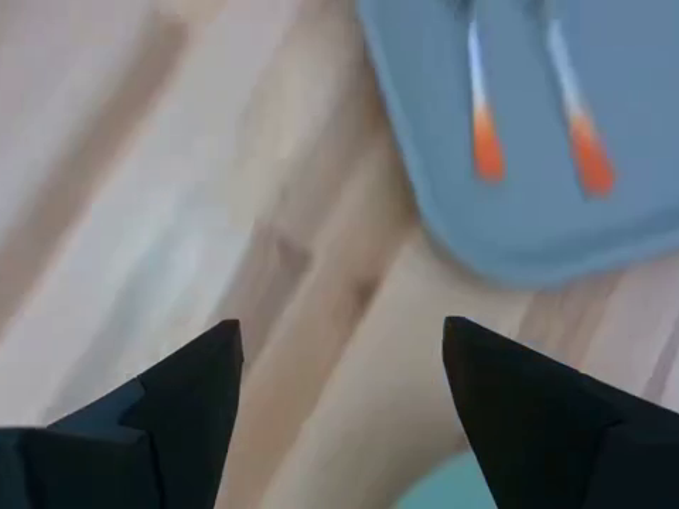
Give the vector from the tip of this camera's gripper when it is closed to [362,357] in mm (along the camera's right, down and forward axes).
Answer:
(13, 41, 167)

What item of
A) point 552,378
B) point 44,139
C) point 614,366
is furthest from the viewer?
point 614,366

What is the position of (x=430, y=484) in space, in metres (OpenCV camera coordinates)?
(0.049, 0.125, 0.252)

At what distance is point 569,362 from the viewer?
0.298 meters

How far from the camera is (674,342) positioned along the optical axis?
1.023 ft

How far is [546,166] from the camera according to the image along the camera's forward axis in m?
0.311

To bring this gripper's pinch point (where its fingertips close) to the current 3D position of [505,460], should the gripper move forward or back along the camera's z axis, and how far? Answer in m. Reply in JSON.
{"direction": "back", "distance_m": 0.027}

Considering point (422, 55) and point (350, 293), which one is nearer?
point (350, 293)

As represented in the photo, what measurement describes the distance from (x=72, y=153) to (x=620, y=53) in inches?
14.50

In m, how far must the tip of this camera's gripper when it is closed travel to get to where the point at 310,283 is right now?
0.168

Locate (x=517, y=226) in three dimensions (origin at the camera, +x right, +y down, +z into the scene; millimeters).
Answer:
(112, -17, 302)

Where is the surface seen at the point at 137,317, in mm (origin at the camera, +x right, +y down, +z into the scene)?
(-118, 37, 257)

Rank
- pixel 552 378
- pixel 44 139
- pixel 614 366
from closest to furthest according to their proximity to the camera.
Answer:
1. pixel 552 378
2. pixel 44 139
3. pixel 614 366

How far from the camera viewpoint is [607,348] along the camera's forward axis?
304 mm

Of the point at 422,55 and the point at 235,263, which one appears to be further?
the point at 422,55

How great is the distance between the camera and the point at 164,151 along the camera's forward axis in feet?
0.892

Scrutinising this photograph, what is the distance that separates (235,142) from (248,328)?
0.115 meters

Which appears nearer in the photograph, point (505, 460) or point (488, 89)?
point (505, 460)

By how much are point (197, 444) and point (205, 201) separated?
0.716 ft

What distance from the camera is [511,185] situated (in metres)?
0.305

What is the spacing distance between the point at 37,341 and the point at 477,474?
0.260 meters

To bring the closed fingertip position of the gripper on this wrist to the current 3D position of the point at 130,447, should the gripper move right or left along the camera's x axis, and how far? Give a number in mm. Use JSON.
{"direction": "left", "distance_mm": 25}

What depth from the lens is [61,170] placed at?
0.260 m

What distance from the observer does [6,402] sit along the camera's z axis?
23.9 centimetres

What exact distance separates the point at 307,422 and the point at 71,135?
0.223 m

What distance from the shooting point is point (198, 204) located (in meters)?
0.272
